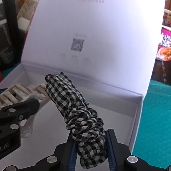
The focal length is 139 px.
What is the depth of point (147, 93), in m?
0.243
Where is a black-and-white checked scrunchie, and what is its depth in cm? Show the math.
Location: (77, 109)
Endpoints: (65, 123), (94, 109)
Size in the image = √((94 - 65)² + (123 - 109)²) = 32 px
Physical size ≈ 2.6 cm
Depth = focal length × physical size / size in the image = 139 × 2.6 / 32 = 11.3 cm
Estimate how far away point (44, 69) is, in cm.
21.5
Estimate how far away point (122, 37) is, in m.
0.169
